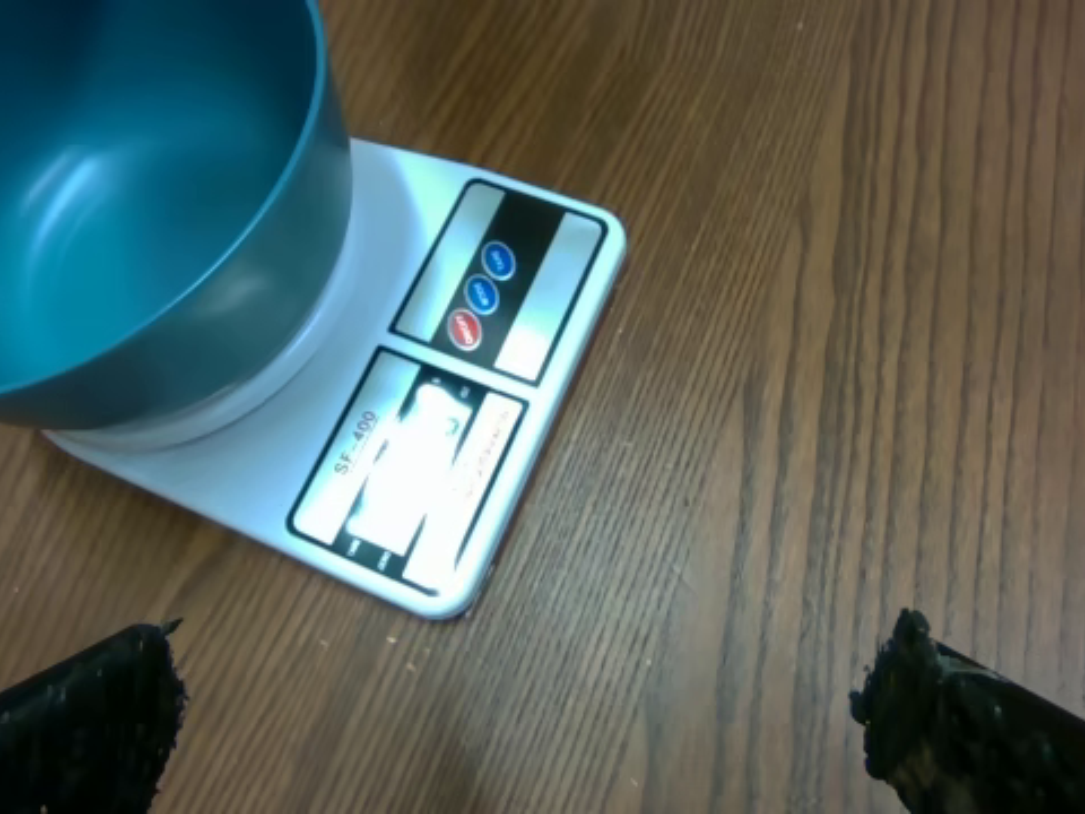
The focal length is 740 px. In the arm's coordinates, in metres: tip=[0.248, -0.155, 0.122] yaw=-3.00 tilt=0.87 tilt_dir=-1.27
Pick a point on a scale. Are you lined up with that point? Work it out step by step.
Scale: at (358, 455)
Spot straight below the gripper: (615, 699)
Gap right in the image ~ -0.079 m
Gap up in the image ~ 0.072 m
Image right, in the arm's axes = (cos(yaw), sin(yaw)) = (cos(-3.00), sin(-3.00)) = (-0.990, -0.141)
Image up, in the arm's axes = (-sin(yaw), cos(yaw)) = (0.141, -0.990)
Move = gap right * image right + gap up * image up = -0.079 * (-0.990, -0.141) + 0.072 * (0.141, -0.990) = (0.088, -0.060) m
Goal = tip + move = (0.248, -0.155) + (0.088, -0.060) = (0.336, -0.215) m
Distance to move = sqrt(0.088**2 + (-0.060)**2) = 0.107 m
Lined up (within 0.02 m)? 0.107 >= 0.02, so no
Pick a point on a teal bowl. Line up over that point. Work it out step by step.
Teal bowl: at (80, 150)
Spot straight below the gripper: (615, 699)
Gap right in the image ~ -0.190 m
Gap up in the image ~ 0.188 m
Image right, in the arm's axes = (cos(yaw), sin(yaw)) = (cos(-3.00), sin(-3.00)) = (-0.990, -0.141)
Image up, in the arm's axes = (-sin(yaw), cos(yaw)) = (0.141, -0.990)
Move = gap right * image right + gap up * image up = -0.190 * (-0.990, -0.141) + 0.188 * (0.141, -0.990) = (0.215, -0.159) m
Goal = tip + move = (0.248, -0.155) + (0.215, -0.159) = (0.463, -0.314) m
Distance to move = sqrt(0.215**2 + (-0.159)**2) = 0.267 m
Lined up before the move (within 0.02 m)? 0.267 >= 0.02, so no
